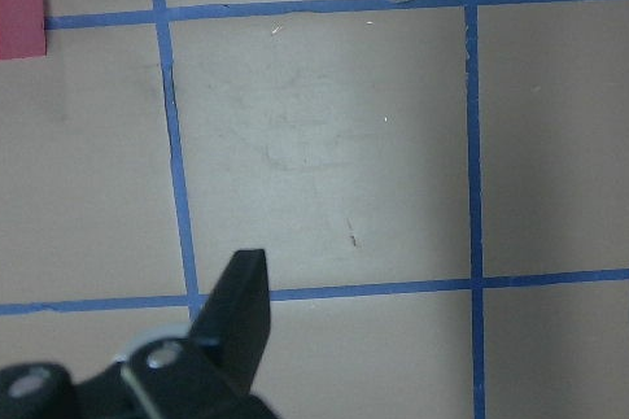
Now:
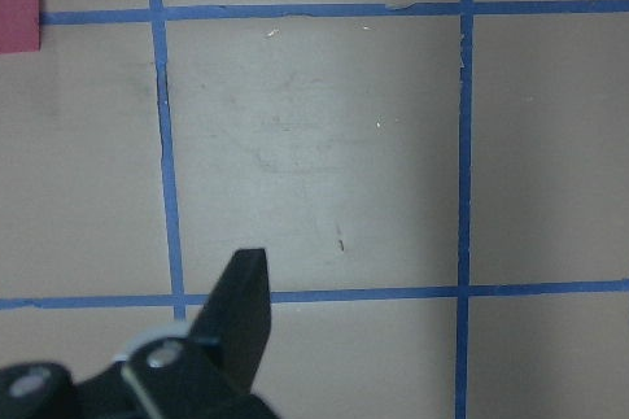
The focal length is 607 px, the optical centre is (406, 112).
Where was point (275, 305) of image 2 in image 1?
[286, 303]
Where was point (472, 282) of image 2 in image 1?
[486, 273]
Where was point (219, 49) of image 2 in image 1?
[225, 49]
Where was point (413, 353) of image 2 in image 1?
[428, 347]
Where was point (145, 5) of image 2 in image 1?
[149, 7]
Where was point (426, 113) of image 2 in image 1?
[433, 106]
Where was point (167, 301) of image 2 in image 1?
[182, 302]
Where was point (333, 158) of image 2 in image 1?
[342, 154]
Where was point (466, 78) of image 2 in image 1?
[473, 69]
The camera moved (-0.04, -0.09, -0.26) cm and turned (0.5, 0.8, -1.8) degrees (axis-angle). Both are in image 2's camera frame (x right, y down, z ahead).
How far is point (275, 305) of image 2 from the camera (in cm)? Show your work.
In image 1: (286, 303)
Lens distortion: small
With the camera's turn undone = (286, 303) rotated by (-0.5, -0.8, 1.8) degrees = (271, 305)
Disparity in x = 271 - 275 = -4 px, too small to triangulate
Depth ≈ 51.7 cm
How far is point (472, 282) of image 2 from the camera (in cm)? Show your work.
In image 1: (486, 273)
Lens distortion: small
With the camera's turn undone = (486, 273) rotated by (-0.5, -0.8, 1.8) degrees = (472, 281)
Disparity in y = 281 - 282 = -1 px, too small to triangulate
Depth ≈ 52.0 cm
